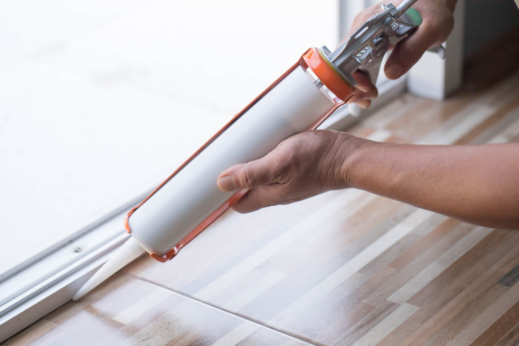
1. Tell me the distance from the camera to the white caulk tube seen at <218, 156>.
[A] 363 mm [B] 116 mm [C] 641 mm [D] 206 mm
[C] 641 mm
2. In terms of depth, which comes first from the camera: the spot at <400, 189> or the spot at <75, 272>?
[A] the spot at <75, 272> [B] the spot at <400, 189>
[B] the spot at <400, 189>
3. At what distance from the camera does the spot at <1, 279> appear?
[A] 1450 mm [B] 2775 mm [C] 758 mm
[C] 758 mm
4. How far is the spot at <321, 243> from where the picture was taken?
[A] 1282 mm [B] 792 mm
[B] 792 mm
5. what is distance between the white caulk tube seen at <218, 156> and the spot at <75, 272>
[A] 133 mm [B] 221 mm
[B] 221 mm
